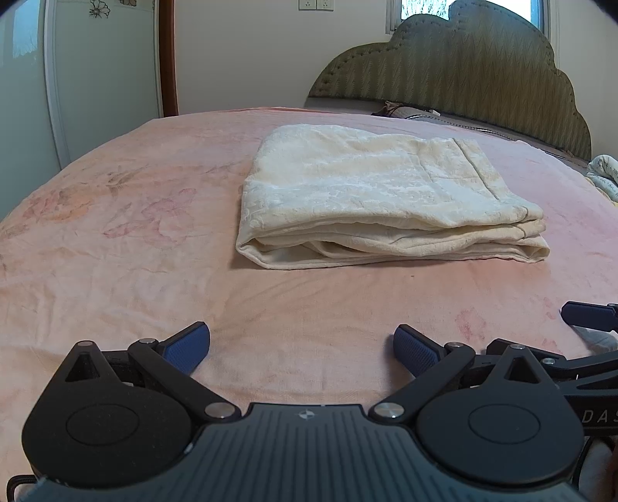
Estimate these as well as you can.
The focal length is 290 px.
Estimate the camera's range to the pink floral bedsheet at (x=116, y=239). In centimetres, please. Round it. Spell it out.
Twenty centimetres
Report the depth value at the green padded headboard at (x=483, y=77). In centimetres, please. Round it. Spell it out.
One hundred eleven centimetres
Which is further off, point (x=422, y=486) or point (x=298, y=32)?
Point (x=298, y=32)
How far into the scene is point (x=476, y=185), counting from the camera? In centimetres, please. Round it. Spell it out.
Twenty-six centimetres
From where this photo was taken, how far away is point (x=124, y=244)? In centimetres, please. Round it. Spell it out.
Twenty centimetres
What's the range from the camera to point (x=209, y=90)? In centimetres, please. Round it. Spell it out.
One hundred twenty-six centimetres
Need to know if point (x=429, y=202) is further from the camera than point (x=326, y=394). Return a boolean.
True
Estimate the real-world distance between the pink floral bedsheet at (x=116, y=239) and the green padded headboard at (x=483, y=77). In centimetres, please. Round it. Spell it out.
One hundred seventy-two centimetres
